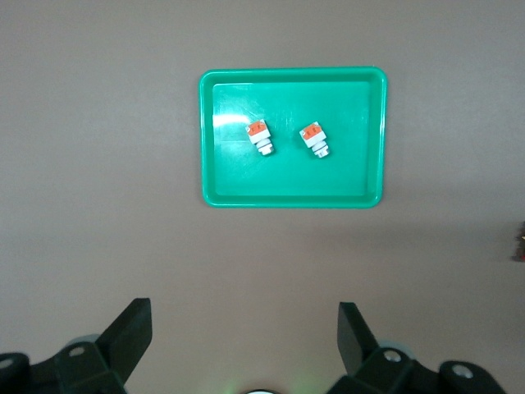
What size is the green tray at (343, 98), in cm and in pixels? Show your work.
Actual size ≈ 33.3 cm
Edges: (202, 137), (384, 137)
Size in the image = 384 - 202 = 182 px
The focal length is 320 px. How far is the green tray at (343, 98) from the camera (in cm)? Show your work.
Depth = focal length * actual size / size in the image = 320 * 33.3 / 182 = 58.5 cm
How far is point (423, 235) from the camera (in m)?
0.623
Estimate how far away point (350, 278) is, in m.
0.645
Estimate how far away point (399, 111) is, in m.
0.587
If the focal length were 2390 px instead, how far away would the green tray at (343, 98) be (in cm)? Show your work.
Depth = focal length * actual size / size in the image = 2390 * 33.3 / 182 = 437.3 cm
